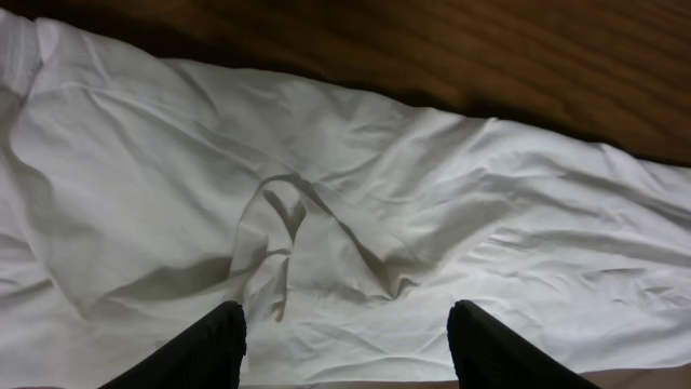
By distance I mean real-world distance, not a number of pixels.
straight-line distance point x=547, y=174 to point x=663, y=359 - 10.0 inches
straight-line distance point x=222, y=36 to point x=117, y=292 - 5.4 inches
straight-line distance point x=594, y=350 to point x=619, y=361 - 1.3 inches
